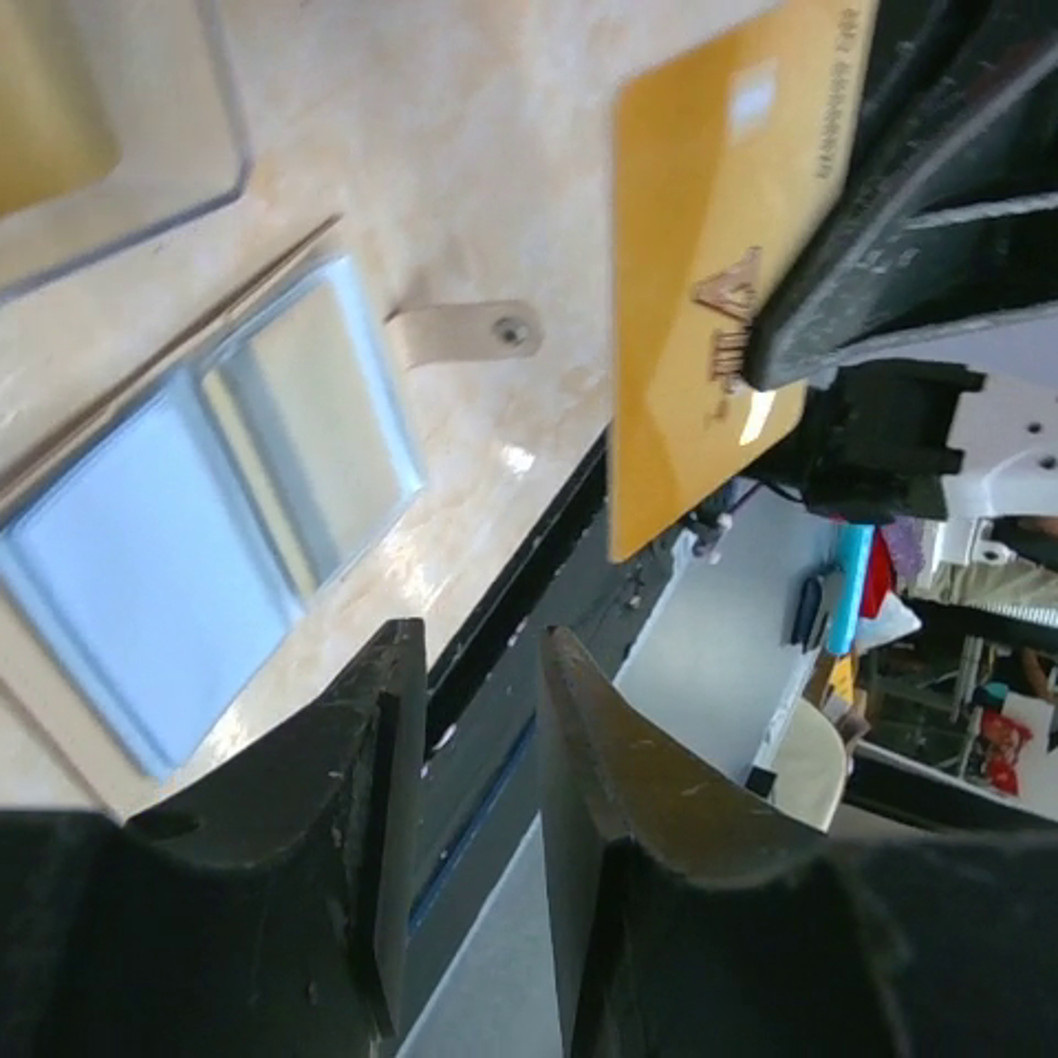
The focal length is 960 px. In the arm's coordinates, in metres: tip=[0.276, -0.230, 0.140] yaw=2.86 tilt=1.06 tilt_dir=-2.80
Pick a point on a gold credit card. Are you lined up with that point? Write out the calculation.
Gold credit card: at (735, 120)
Spot straight below the gripper: (29, 509)
Error right in the picture ≈ 0.025 m
Error up in the picture ≈ 0.077 m
Picture right, in the arm's axes = (cos(yaw), sin(yaw)) = (cos(2.86), sin(2.86)) = (-0.961, 0.278)
Picture up, in the arm's axes = (-sin(yaw), cos(yaw)) = (-0.278, -0.961)
Move = error right × picture right + error up × picture up = 0.025 × (-0.961, 0.278) + 0.077 × (-0.278, -0.961) = (-0.045, -0.067) m
Goal = tip + move = (0.276, -0.230) + (-0.045, -0.067) = (0.231, -0.297) m
Distance to move = √((-0.045)² + (-0.067)²) = 0.081 m
Lined up (within 0.02 m)? 0.081 ≥ 0.02, so no
